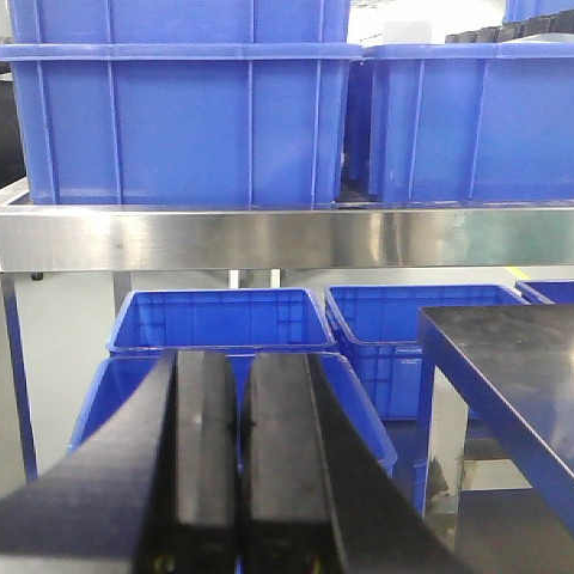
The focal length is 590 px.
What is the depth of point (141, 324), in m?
1.346
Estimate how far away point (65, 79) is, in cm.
58.0
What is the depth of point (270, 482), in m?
0.079
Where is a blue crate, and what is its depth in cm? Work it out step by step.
Location: (212, 124)
Opposite edges: (22, 126), (341, 124)
Span in pixels = sqrt((341 - 22)^2 + (126 - 124)^2) = 319 px
Physical span ≈ 32.0 cm
Distance from the camera = focal length * physical span / span in pixels = 590 * 32.0 / 319 = 59.2 cm
